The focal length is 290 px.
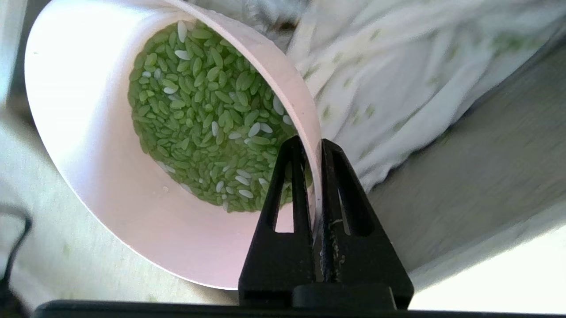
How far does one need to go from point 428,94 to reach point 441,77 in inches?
0.84

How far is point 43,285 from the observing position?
39.6cm

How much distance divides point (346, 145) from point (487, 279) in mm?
216

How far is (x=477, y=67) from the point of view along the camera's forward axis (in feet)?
1.003

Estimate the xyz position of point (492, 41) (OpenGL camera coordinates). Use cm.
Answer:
(21.7, 12.4, -29.3)

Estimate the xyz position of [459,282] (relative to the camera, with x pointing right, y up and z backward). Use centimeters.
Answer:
(12.6, -8.8, -20.3)

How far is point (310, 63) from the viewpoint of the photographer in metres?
0.353

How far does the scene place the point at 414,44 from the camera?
1.043ft

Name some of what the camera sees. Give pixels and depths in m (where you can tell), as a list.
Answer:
- bowl [102, 150]
- crumpled cloth [397, 75]: 0.333 m

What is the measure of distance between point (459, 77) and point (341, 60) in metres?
0.132

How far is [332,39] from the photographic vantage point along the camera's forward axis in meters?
0.337

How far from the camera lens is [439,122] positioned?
1.083 ft

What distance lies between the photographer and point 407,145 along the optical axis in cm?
35.2

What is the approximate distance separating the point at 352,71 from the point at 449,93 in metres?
0.111

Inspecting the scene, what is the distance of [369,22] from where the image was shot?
31.9 cm
